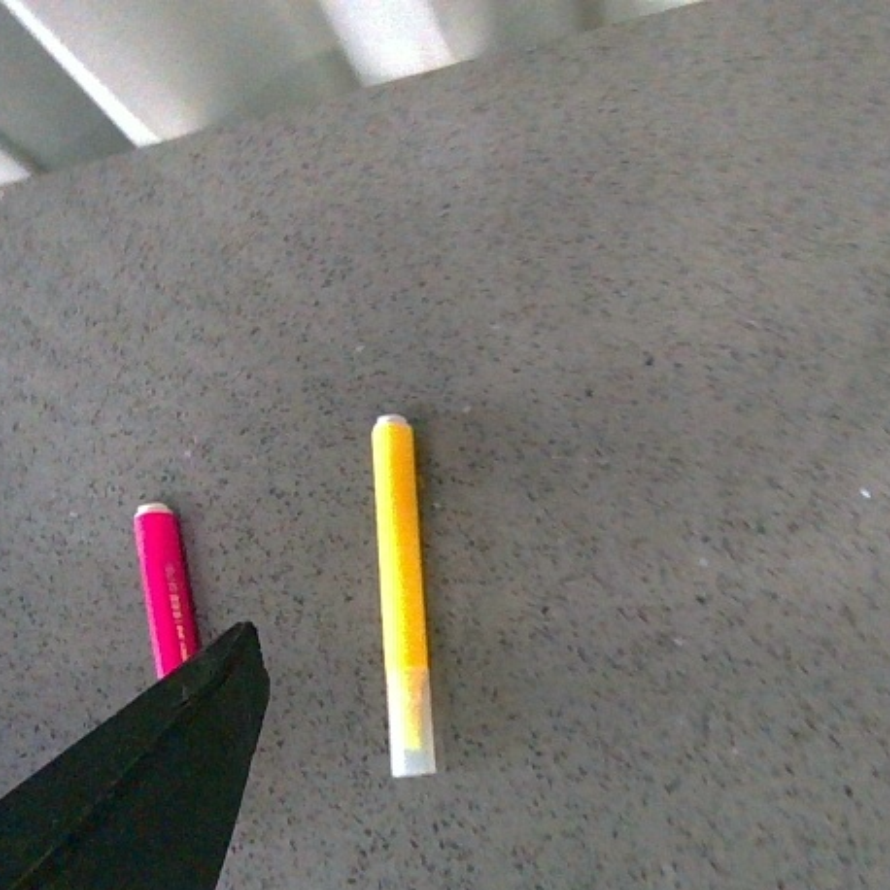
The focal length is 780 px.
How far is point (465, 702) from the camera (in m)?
0.28
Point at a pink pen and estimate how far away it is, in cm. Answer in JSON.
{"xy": [166, 587], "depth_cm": 30.8}
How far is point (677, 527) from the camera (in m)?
0.28
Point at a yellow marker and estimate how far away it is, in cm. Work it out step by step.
Position in the image: (412, 749)
Edges: (390, 416), (413, 774)
Size in pixels = √((413 − 390)² + (774 − 416)²) = 359 px
True size ≈ 13.4 cm
Depth = focal length × true size ÷ size in pixels = 780 × 13.4 ÷ 359 = 29.1 cm
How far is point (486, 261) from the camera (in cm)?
33.7
